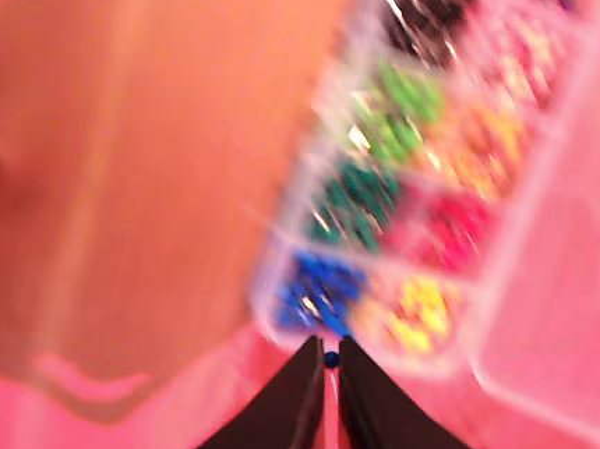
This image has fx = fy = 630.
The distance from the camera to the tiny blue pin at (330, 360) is 12.3 centimetres.
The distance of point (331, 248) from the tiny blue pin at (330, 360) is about 4.4 centimetres.
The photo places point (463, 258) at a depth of 17.8 centimetres.
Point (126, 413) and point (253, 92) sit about 8.8 centimetres from each other.
